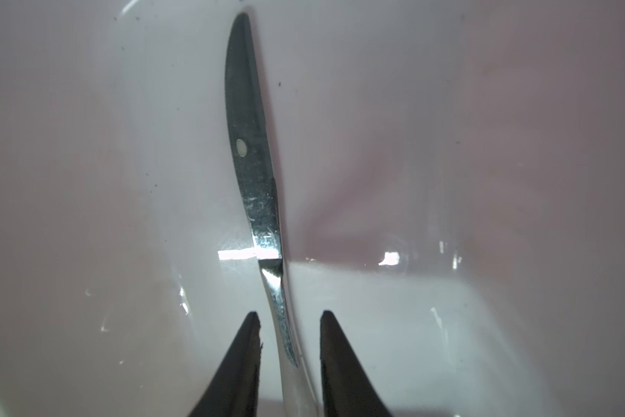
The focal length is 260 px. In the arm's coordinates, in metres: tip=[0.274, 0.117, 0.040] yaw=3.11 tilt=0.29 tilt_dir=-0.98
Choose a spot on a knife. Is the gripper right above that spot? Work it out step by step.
Knife: pixel (244, 106)
Going straight down, the gripper lands at: (297, 283)
Gap right in the image ≈ -0.021 m
Gap up in the image ≈ 0.074 m
Image right, in the arm's axes = (cos(yaw), sin(yaw)) = (cos(3.11), sin(3.11)) = (-1.000, 0.032)
Image up, in the arm's axes = (-sin(yaw), cos(yaw)) = (-0.032, -1.000)
Move = gap right × image right + gap up × image up = -0.021 × (-1.000, 0.032) + 0.074 × (-0.032, -1.000) = (0.019, -0.075) m
Goal = tip + move = (0.274, 0.117) + (0.019, -0.075) = (0.293, 0.042) m
Distance to move = √(0.019² + (-0.075)²) = 0.077 m
Lined up (within 0.02 m)? 0.077 ≥ 0.02, so no
